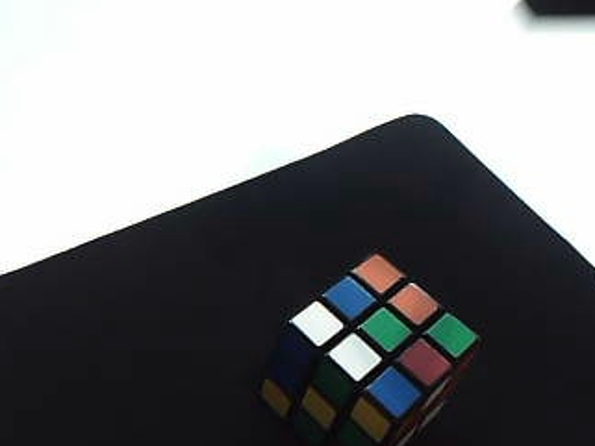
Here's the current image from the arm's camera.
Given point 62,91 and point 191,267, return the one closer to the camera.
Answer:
point 191,267
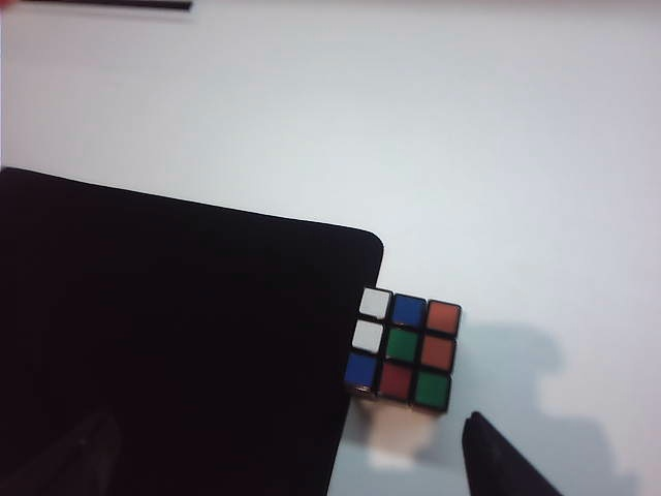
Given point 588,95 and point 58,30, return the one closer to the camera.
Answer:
point 588,95
